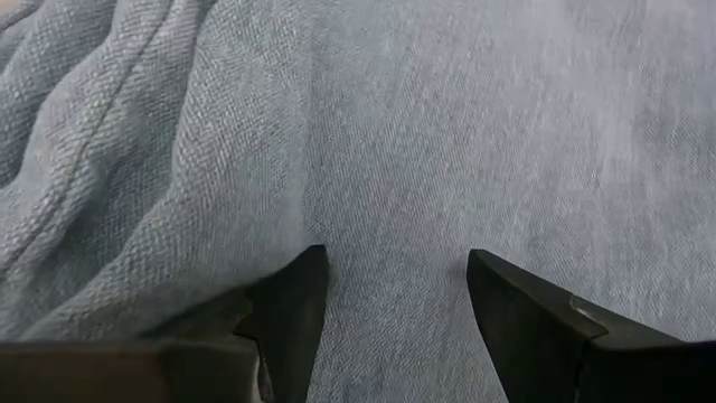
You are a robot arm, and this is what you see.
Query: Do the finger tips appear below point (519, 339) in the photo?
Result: no
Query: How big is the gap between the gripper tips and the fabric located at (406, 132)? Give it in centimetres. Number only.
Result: 4.2
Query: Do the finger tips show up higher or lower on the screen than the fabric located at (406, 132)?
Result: lower
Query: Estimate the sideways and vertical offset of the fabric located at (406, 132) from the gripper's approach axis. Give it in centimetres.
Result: right by 0.4 / up by 3.8
